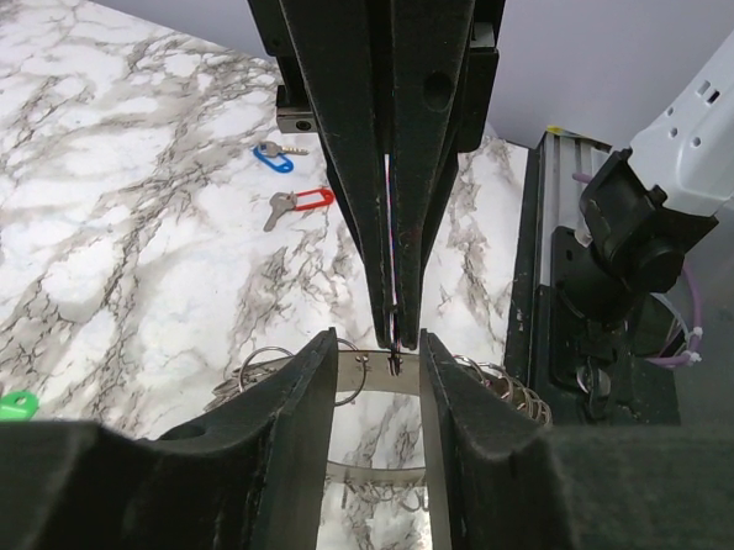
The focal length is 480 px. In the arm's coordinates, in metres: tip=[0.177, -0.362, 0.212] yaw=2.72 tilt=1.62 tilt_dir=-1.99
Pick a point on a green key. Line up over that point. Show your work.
Green key: pixel (17, 405)
Where the gripper would land: (323, 530)
Offset right in the image ≈ -0.194 m
Offset up in the image ≈ 0.059 m
Image right, in the arm's axes = (cos(yaw), sin(yaw)) = (cos(2.72), sin(2.72)) = (-0.912, 0.409)
Image up, in the arm's axes = (-sin(yaw), cos(yaw)) = (-0.409, -0.912)
Move = offset right * image right + offset up * image up = -0.194 * (-0.912, 0.409) + 0.059 * (-0.409, -0.912) = (0.153, -0.133) m
New position = tip + move = (0.177, -0.362) + (0.153, -0.133) = (0.330, -0.495) m
Distance to move = sqrt(0.153^2 + (-0.133)^2) = 0.203 m
Lined up already (within 0.02 m)? 0.203 >= 0.02, so no
